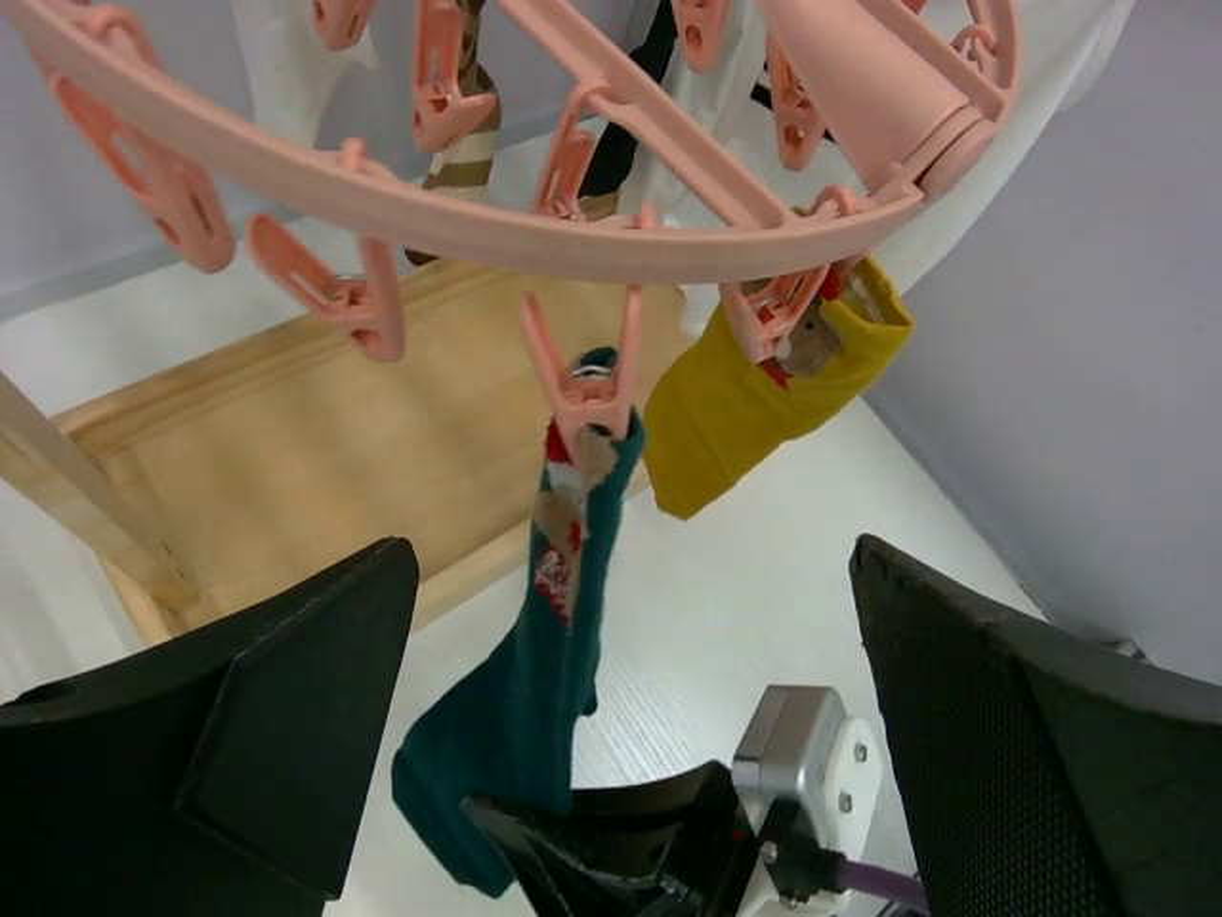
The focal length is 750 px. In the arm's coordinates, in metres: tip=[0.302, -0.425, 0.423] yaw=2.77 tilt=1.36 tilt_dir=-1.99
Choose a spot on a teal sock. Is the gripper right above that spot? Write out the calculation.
Teal sock: at (545, 660)
Going straight down, the gripper lands at: (536, 687)
Error right in the image ≈ 0.002 m
Error up in the image ≈ 0.007 m
Image right, in the arm's axes = (cos(yaw), sin(yaw)) = (cos(2.77), sin(2.77)) = (-0.932, 0.363)
Image up, in the arm's axes = (-sin(yaw), cos(yaw)) = (-0.363, -0.932)
Move = error right × image right + error up × image up = 0.002 × (-0.932, 0.363) + 0.007 × (-0.363, -0.932) = (-0.004, -0.006) m
New position = tip + move = (0.302, -0.425) + (-0.004, -0.006) = (0.298, -0.431) m
Length of the move = √((-0.004)² + (-0.006)²) = 0.007 m
Lined up (within 0.02 m)? 0.007 < 0.02, so yes
